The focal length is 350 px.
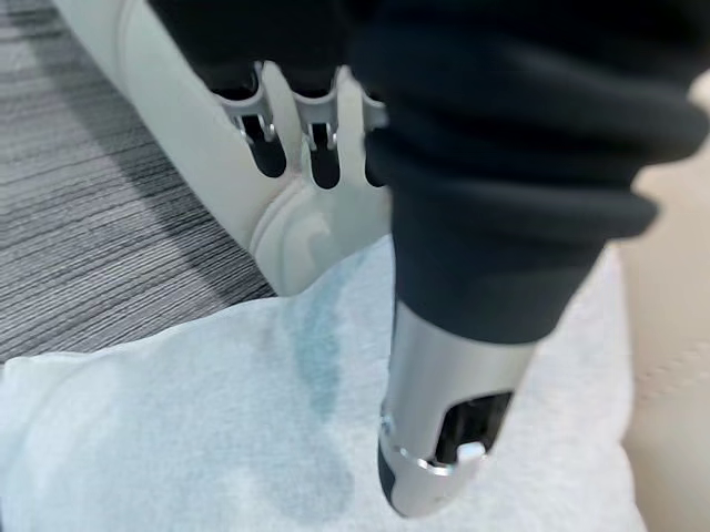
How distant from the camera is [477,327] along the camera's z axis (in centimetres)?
6.1

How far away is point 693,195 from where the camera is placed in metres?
0.149

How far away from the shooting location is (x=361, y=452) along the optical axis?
14.0 centimetres

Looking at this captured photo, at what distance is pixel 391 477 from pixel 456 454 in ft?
0.066

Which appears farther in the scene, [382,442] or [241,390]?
[241,390]

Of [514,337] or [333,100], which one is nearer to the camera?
[514,337]

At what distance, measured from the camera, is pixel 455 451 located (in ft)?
0.255

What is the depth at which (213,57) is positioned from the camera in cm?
8.7

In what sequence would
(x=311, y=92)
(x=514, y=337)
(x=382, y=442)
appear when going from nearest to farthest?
(x=514, y=337) → (x=382, y=442) → (x=311, y=92)

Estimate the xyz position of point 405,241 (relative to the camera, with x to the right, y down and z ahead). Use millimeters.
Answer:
(8, -8, 62)

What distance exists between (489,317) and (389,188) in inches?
1.12

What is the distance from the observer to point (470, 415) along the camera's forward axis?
0.235 ft

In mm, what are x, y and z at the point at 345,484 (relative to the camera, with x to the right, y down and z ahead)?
(-7, 77, 135)

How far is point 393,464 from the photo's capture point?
0.280 feet

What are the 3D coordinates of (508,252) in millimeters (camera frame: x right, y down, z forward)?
(23, -5, 55)

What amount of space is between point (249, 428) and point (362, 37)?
0.153 m

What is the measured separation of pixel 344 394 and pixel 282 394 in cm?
3.1

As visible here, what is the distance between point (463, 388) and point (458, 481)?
0.031 metres

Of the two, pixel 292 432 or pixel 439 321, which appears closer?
pixel 439 321

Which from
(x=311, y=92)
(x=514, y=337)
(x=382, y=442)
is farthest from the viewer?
(x=311, y=92)

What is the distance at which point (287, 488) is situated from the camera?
0.456ft

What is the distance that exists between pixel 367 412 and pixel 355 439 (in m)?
0.011

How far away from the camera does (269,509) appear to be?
5.37 inches
